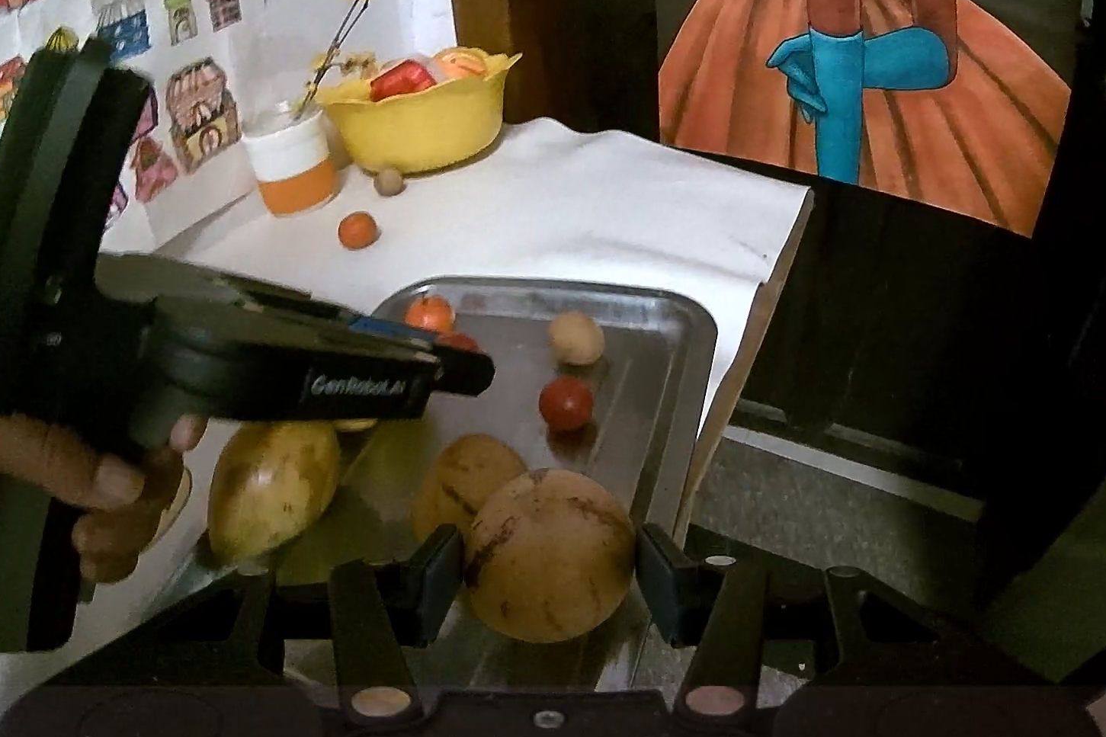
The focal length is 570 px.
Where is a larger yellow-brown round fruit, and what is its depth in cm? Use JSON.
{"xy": [553, 540], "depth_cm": 12.8}
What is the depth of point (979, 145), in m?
0.55
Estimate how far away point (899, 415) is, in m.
0.89
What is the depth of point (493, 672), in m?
0.18
